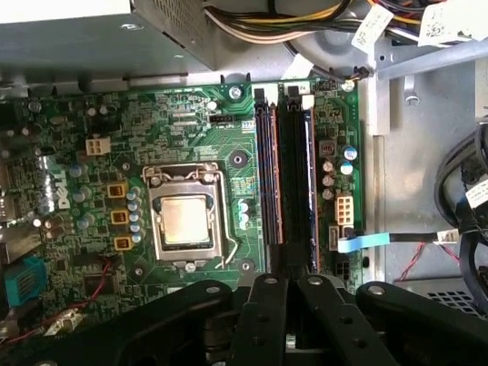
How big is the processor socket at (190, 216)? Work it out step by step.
Actual span ≈ 6.8 cm
Endpoints: (182, 164), (198, 262)
Apparent span = √((198 − 182)² + (262 − 164)²) = 99 px
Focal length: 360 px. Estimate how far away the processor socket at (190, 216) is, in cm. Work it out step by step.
Distance from the camera = focal length × actual span ÷ apparent span = 360 × 6.8 ÷ 99 = 24.7 cm
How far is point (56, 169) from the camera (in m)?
0.24
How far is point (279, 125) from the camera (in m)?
0.23
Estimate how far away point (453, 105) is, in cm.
24.8
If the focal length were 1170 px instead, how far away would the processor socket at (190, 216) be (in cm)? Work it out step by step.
Distance from the camera = focal length × actual span ÷ apparent span = 1170 × 6.8 ÷ 99 = 80.4 cm
